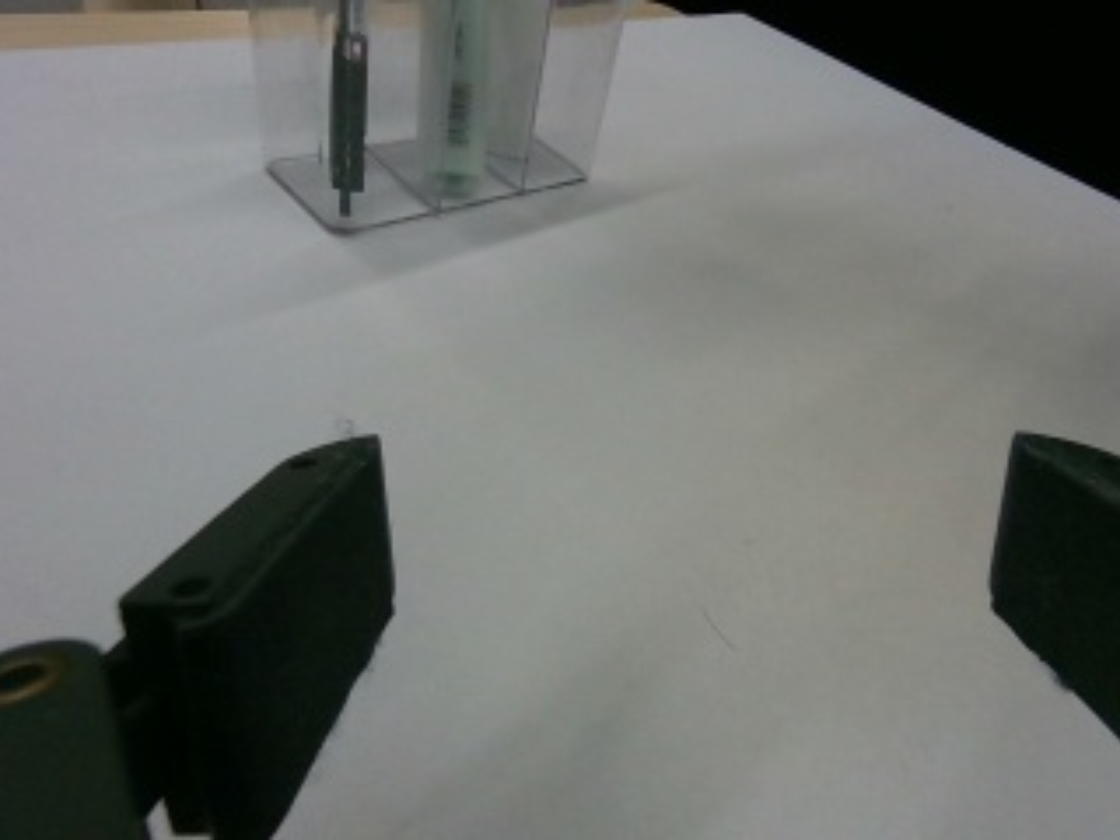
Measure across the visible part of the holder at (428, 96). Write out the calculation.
Physical span ≈ 13.1 cm
Opposite edges: (260, 117), (600, 117)
Span in the image = 600 − 260 = 340 px
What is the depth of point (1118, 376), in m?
0.329
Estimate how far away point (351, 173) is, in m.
0.257
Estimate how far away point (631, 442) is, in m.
0.227
